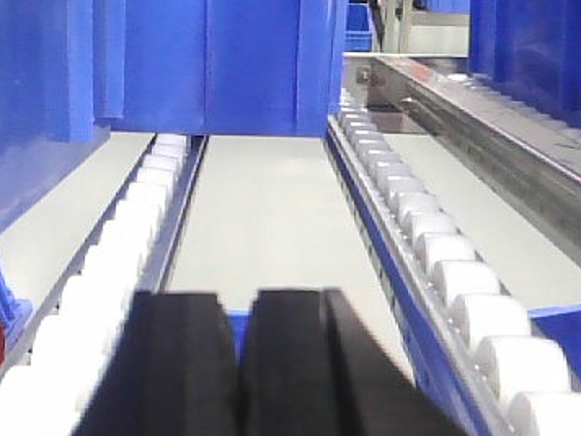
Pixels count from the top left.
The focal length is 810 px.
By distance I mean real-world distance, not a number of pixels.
point [333, 85] distance from point [139, 317] - 51.4 centimeters
point [319, 28] vs point [198, 381] closest - point [198, 381]
camera-to-point [150, 169] distance - 50.7 centimeters
nearer to lens (point [333, 85] / point [139, 317]) - point [139, 317]
point [271, 407] camera distance - 8.8 centimeters
